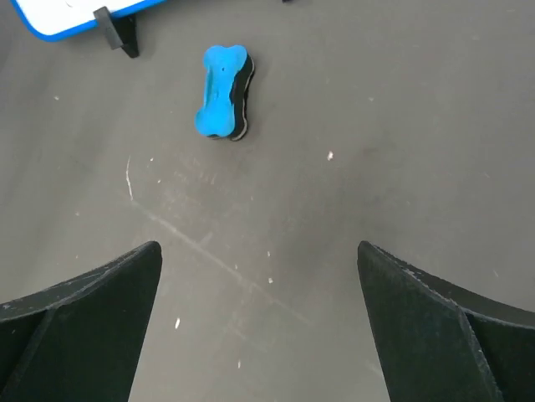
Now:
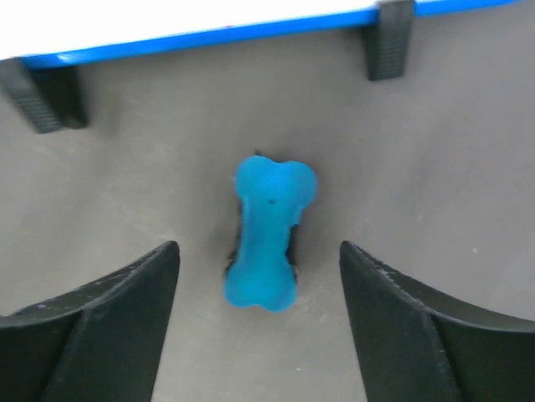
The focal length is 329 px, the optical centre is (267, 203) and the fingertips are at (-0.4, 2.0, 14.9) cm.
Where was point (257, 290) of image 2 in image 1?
[214, 122]
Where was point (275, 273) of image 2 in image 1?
[224, 110]
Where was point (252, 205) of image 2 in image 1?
[211, 71]
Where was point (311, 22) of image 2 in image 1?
out of view
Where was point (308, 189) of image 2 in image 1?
[242, 59]
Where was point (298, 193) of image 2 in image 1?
[237, 62]
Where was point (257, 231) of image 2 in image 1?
[215, 86]
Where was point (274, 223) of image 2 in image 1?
[224, 81]
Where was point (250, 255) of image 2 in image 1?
[211, 101]
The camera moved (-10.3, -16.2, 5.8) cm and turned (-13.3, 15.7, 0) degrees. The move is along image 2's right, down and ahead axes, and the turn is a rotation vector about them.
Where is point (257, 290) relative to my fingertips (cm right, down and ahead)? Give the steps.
Same point in image 1: (214, 122)
Lens distortion: small
Without the rotation = (214, 122) rotated by (13.3, -15.7, 0) degrees = (104, 22)
Parallax in y = 22 − 290 = -268 px
Pixels from centre = 22 − 203 = -181 px
Depth = (focal length × move down − pixels from centre × move ahead) / parallax = (329 × (-16.2) − (-181) × 5.8) / (-268) = (-5329.8 − (-1049.8)) / (-268) = -4280 / (-268) = 16.0 cm
Right of the camera = (x − centre x) × depth / focal length = (257 − 267) × 16.0 / 329 = -0.5 cm
Down from the camera = (y − centre y) × depth / focal length = (290 − 203) × 16.0 / 329 = 4.2 cm
From the fingertips = (right, down, depth) − fingertips = (-0.5, 4.2, 16.0) − (-0.4, 2.0, 14.9) = (-0.1, 2.2, 1.1) cm
Between the fingers? no
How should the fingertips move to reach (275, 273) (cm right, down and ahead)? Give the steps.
Same point in image 1: (224, 110)
Lens distortion: small
Without the rotation = (224, 110) rotated by (13.3, -15.7, 0) degrees = (116, 7)
Parallax in y = 7 − 273 = -266 px
Pixels from centre = 7 − 203 = -196 px
Depth = (focal length × move down − pixels from centre × move ahead) / parallax = (329 × (-16.2) − (-196) × 5.8) / (-266) = (-5329.8 − (-1136.8)) / (-266) = -4193 / (-266) = 15.8 cm
Right of the camera = (x − centre x) × depth / focal length = (275 − 267) × 15.8 / 329 = 0.4 cm
Down from the camera = (y − centre y) × depth / focal length = (273 − 203) × 15.8 / 329 = 3.4 cm
From the fingertips = (right, down, depth) − fingertips = (0.4, 3.4, 15.8) − (-0.4, 2.0, 14.9) = (0.8, 1.4, 0.9) cm
Between the fingers? maybe
